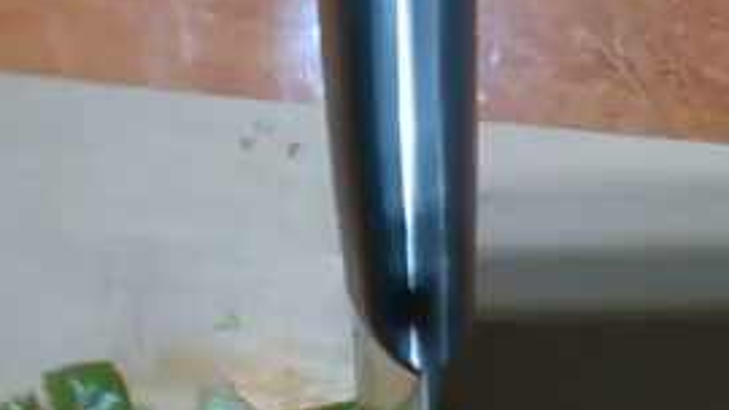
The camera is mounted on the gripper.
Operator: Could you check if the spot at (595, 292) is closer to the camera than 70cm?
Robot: yes
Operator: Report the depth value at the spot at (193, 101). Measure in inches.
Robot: 13.0in from the camera.
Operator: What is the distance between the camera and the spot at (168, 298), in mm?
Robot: 331mm, roughly.
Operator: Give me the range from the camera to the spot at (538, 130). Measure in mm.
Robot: Estimated at 346mm.
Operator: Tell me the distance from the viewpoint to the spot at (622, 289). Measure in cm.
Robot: Around 33.7cm.
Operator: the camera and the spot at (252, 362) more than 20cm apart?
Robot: yes
